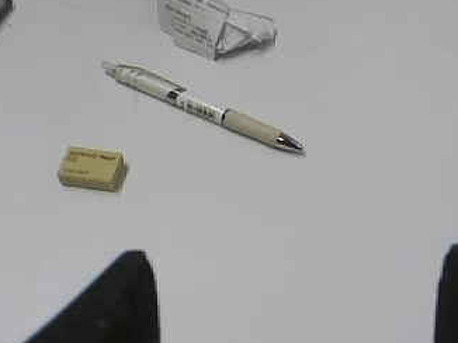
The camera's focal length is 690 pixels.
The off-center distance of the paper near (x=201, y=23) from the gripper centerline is 6 centimetres left.
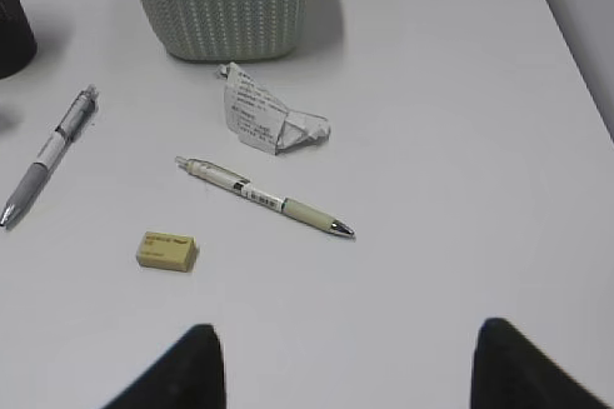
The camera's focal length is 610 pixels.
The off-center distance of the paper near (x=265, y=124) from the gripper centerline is 6 centimetres left.
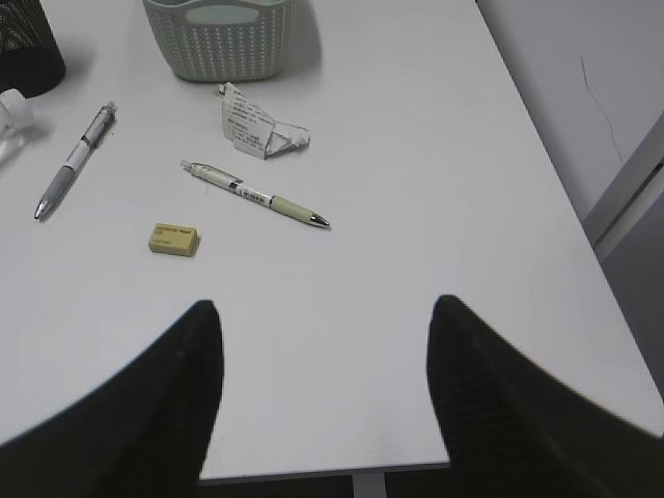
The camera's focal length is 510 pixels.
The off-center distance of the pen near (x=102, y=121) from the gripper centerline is 20 centimetres left.
